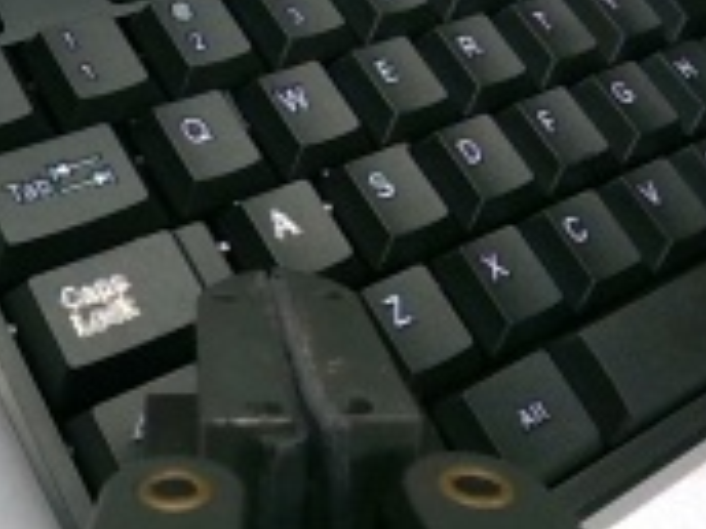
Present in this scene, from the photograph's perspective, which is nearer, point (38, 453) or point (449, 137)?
point (38, 453)

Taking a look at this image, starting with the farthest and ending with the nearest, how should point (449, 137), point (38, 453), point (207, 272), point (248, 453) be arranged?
point (449, 137)
point (207, 272)
point (38, 453)
point (248, 453)

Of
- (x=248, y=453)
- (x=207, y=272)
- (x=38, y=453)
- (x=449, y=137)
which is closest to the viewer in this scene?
(x=248, y=453)

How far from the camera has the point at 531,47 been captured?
17.1 cm

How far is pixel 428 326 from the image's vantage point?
0.433ft

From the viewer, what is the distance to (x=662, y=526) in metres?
0.15

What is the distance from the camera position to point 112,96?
0.13 meters

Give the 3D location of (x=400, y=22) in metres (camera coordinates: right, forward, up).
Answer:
(0.008, 0.162, 0.043)

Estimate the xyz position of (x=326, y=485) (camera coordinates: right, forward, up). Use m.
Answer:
(-0.002, 0.076, -0.019)

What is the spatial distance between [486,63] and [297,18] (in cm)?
3.5

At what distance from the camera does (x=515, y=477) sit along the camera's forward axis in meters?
0.07

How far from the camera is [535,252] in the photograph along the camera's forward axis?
15.2 centimetres

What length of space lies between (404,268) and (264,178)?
1.02 inches

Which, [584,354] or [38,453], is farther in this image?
[584,354]

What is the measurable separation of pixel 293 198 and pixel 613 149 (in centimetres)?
6.7

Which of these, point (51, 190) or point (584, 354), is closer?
point (51, 190)

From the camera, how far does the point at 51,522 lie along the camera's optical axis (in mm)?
117

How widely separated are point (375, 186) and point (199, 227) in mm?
29

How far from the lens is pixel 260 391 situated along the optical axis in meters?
0.08

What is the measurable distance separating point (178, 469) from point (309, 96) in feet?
0.28

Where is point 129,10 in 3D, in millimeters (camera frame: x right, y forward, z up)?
(-36, 142, 41)

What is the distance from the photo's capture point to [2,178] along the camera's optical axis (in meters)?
0.12

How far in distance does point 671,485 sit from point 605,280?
38 millimetres
